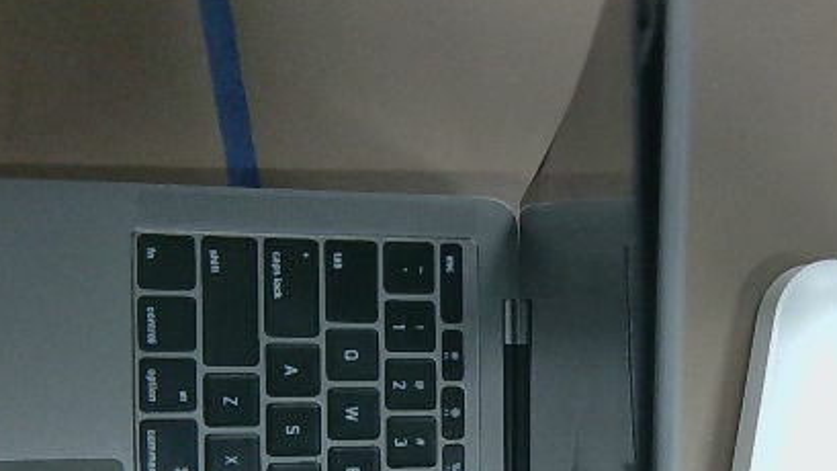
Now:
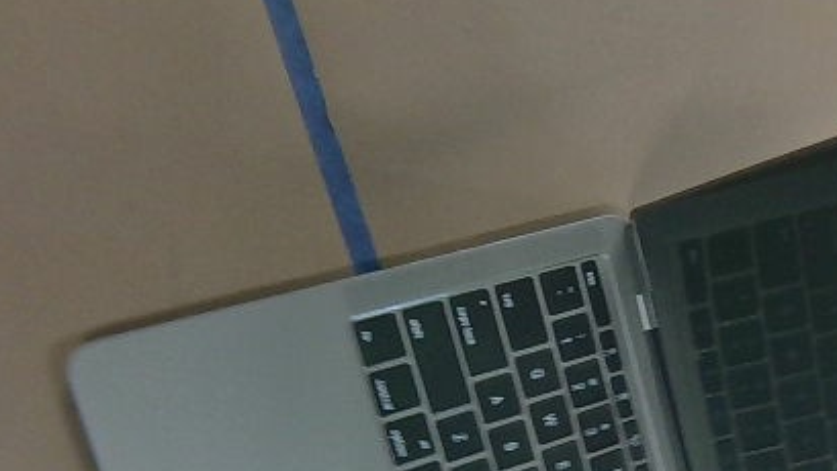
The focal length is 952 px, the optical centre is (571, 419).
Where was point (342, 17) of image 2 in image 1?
out of view
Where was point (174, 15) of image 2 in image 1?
out of view
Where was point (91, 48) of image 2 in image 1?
out of view
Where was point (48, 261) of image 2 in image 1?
out of view
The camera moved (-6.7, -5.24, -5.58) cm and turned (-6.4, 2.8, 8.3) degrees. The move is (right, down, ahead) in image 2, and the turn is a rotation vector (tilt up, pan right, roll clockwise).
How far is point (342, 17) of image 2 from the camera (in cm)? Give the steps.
Match in image 1: out of view, so can't triangulate
Estimated depth ~ 34.6 cm
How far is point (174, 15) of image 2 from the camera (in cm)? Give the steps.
Match in image 1: out of view, so can't triangulate
Estimated depth ~ 32.4 cm
